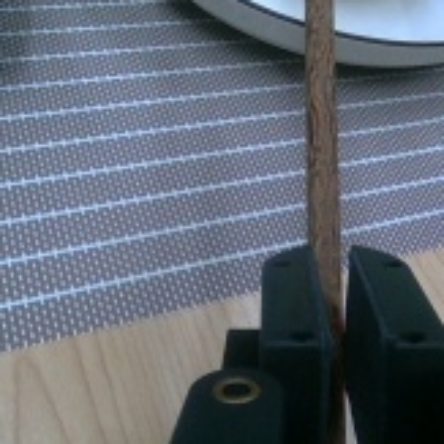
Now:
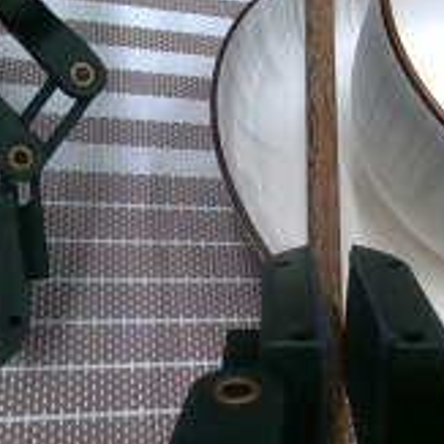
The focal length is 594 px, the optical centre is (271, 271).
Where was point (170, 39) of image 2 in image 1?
out of view
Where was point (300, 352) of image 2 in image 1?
on the gripper
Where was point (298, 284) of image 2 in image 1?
on the gripper
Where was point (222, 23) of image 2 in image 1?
out of view
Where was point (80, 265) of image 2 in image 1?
[25, 22]
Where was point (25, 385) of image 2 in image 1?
[3, 97]
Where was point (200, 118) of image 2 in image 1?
out of view
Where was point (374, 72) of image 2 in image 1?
out of view
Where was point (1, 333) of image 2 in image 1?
out of view
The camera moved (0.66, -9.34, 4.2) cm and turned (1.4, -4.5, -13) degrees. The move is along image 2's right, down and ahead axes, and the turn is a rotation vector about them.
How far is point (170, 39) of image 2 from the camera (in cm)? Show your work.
Match in image 1: out of view, so can't triangulate
Depth by eye ≈ 22.0 cm
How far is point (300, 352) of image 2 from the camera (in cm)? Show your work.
Match in image 1: it moves with the camera, so can't triangulate
Depth by eye ≈ 7.7 cm
